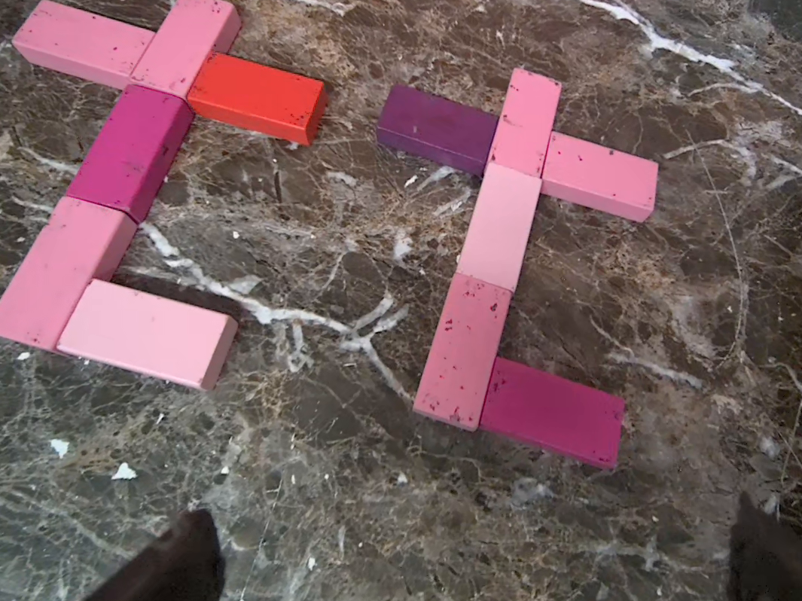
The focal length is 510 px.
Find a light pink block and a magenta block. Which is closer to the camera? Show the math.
Light pink block: at (138, 331), depth ≈ 21.0 cm
Magenta block: at (138, 140), depth ≈ 24.0 cm
Comparison: 21.0 < 24.0
Closer to the camera: light pink block
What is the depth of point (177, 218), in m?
0.243
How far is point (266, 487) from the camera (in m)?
0.209
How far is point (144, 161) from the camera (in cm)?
23.6
